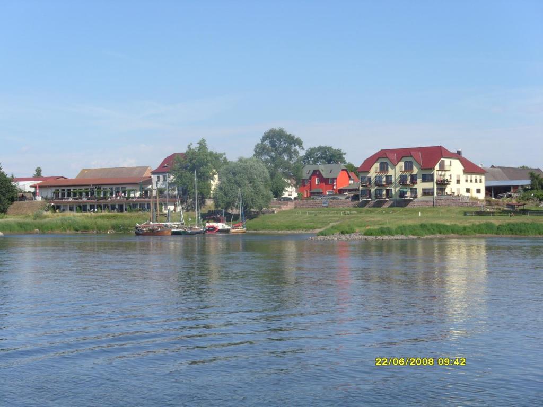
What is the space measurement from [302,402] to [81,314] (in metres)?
14.9

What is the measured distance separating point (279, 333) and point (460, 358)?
670cm

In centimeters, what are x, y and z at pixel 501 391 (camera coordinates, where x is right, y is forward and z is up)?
(602, 1611, -492)

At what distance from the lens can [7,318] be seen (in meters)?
26.5

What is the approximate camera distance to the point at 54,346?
21297mm

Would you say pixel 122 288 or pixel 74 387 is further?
pixel 122 288

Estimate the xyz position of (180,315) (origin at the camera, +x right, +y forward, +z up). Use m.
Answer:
(-3.98, 26.98, -4.88)

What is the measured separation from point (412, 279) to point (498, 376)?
21.8m

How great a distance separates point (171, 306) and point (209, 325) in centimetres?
534

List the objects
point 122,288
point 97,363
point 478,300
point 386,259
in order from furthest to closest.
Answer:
point 386,259 > point 122,288 > point 478,300 > point 97,363

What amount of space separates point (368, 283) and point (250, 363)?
63.4 ft

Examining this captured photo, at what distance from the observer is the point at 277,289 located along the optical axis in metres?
34.8

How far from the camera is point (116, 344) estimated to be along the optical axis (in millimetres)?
21438

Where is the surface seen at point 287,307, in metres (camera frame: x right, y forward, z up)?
(0.72, 28.55, -4.82)

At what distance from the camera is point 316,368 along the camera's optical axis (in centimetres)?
1834

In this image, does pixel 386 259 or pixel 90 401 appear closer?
pixel 90 401

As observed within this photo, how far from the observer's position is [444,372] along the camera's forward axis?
58.7ft

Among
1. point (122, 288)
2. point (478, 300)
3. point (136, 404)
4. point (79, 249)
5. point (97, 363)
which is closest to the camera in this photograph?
point (136, 404)

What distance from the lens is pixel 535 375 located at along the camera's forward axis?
57.1 feet

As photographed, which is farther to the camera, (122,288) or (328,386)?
(122,288)

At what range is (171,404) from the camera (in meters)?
15.5

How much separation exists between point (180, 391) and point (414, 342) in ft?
29.1

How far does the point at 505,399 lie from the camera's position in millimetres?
15531
